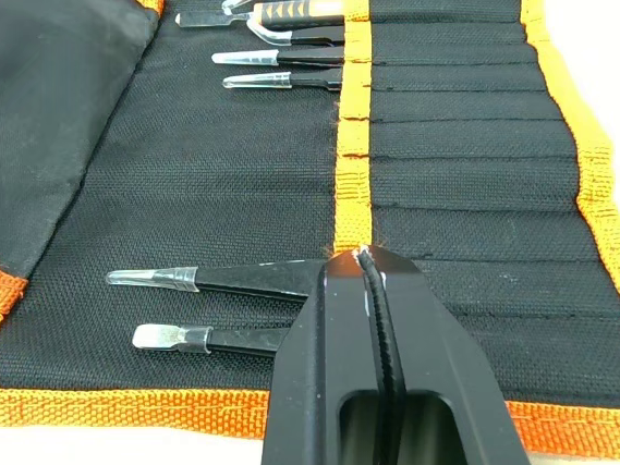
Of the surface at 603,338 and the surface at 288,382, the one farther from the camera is the surface at 603,338.
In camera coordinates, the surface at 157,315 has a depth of 11.2cm.
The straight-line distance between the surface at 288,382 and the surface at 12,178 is 12.4cm.
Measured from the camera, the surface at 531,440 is 8.7cm away.
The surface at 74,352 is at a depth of 10.9cm.
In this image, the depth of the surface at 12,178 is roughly 13.5cm.
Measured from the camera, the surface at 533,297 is 10.3cm away.
